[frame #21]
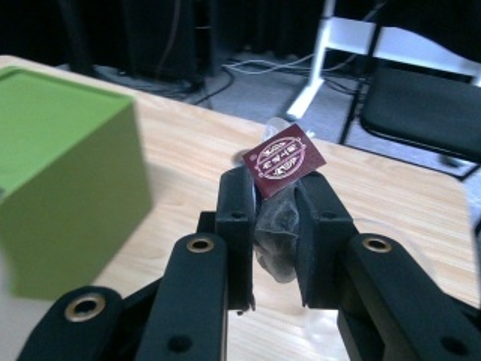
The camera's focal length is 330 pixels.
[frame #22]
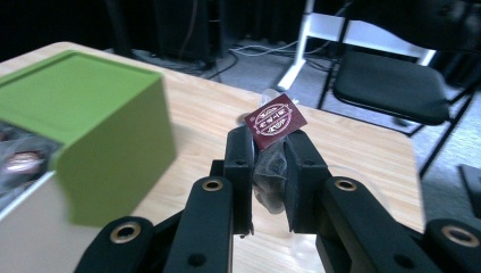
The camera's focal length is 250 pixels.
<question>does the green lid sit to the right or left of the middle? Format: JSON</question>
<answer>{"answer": "left"}</answer>
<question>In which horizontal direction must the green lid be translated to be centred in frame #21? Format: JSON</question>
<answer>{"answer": "right"}</answer>
